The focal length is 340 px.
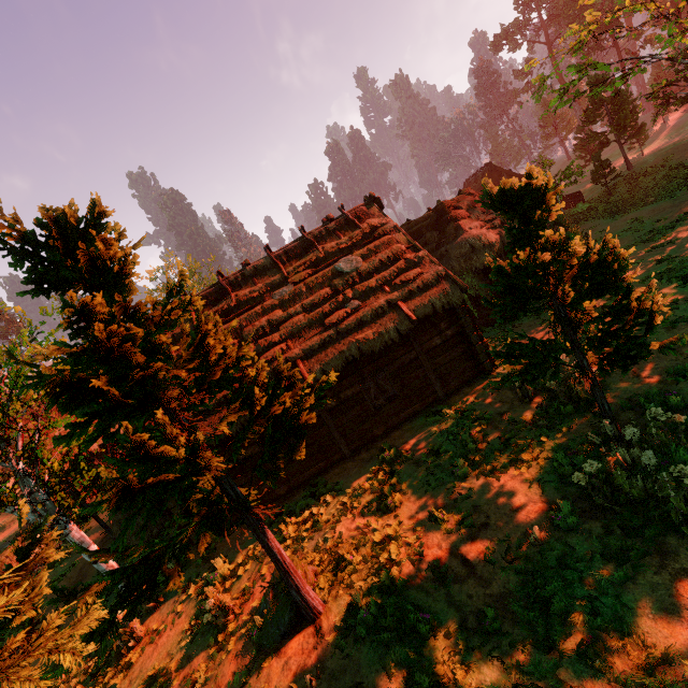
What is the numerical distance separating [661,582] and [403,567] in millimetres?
4150

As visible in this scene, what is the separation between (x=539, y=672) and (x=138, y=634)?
10.1 meters

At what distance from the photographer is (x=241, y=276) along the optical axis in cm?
1423

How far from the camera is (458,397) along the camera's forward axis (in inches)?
483

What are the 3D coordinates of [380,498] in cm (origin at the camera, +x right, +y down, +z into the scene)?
(100, 427, 952)

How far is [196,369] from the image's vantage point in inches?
279

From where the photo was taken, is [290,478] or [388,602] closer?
[388,602]

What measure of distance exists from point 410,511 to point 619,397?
609 cm

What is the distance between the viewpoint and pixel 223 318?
43.8 feet

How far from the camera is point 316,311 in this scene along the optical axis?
491 inches

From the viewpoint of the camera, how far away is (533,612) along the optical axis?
538cm

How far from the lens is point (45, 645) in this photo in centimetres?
305

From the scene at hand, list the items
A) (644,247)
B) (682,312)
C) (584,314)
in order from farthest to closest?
(644,247), (682,312), (584,314)

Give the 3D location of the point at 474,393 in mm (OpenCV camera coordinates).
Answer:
(4530, 1734, 11930)

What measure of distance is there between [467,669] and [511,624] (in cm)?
98

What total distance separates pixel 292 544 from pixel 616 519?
23.9 feet

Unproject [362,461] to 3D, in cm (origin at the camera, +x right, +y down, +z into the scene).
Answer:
(63, 397, 1161)

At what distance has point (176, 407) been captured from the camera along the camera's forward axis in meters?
5.79

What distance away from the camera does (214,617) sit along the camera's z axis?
8062 mm

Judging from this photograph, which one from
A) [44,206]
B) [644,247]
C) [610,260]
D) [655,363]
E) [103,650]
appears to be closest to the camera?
[103,650]

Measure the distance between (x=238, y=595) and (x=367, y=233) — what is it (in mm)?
12684

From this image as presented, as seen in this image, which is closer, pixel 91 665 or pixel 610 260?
pixel 610 260
